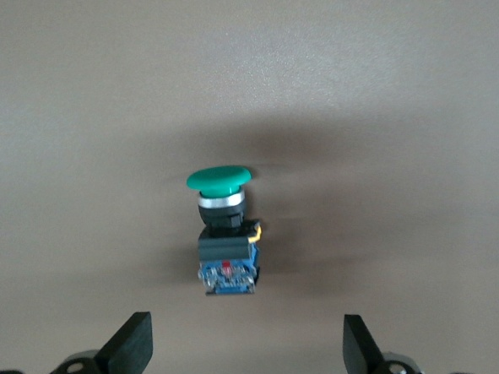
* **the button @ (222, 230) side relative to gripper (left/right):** Left
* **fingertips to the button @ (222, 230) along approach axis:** 1.8 in
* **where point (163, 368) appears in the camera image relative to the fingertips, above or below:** Below
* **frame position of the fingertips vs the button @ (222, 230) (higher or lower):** Lower
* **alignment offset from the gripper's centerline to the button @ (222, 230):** Left by 0.8 in / up by 1.5 in
